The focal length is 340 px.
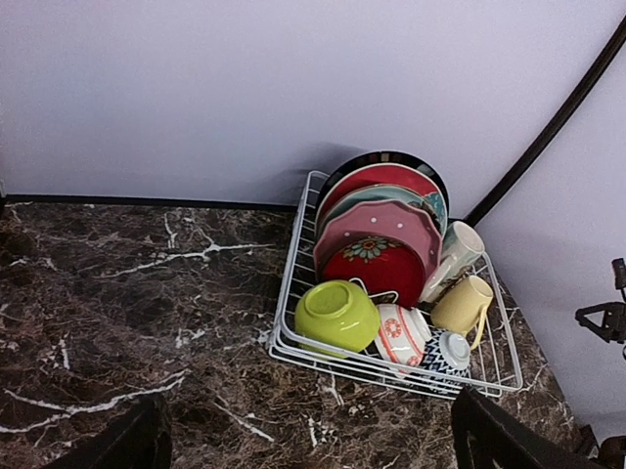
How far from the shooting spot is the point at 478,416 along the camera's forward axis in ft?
0.242

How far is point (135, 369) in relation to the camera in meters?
0.341

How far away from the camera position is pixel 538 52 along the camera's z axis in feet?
1.690

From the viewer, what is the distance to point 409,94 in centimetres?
53.6

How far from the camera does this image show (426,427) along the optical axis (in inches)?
17.16

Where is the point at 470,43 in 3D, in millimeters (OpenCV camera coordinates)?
(294, -340, 475)

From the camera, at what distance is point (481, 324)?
1.614 feet

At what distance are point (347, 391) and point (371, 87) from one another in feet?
1.538

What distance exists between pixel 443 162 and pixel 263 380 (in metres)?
0.605

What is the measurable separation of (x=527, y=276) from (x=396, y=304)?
593mm

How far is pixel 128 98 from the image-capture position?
1.278 feet

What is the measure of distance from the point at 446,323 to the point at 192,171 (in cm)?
50.2

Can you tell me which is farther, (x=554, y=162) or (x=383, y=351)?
(x=554, y=162)

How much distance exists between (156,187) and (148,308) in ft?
0.730

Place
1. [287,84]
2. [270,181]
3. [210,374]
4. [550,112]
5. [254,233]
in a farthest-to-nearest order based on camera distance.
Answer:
1. [550,112]
2. [270,181]
3. [254,233]
4. [287,84]
5. [210,374]

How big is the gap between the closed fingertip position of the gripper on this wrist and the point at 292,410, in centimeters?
34.1

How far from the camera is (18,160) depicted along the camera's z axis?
378 mm

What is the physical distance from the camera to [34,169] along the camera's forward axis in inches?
15.93

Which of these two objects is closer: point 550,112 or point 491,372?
point 491,372

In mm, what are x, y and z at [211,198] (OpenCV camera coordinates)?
(-168, -67, 591)

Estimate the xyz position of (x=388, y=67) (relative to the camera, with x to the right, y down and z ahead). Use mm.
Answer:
(136, -270, 483)

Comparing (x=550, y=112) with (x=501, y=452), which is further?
(x=550, y=112)

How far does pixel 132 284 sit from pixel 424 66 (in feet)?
1.863

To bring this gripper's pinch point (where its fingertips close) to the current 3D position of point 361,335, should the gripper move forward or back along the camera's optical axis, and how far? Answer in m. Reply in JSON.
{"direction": "forward", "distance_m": 0.289}

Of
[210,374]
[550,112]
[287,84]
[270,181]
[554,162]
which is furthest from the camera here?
[554,162]

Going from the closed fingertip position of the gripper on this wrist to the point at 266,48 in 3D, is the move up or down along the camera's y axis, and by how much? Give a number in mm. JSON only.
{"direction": "up", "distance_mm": 307}

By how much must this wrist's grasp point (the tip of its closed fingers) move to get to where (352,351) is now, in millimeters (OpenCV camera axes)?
(55, 83, 287)
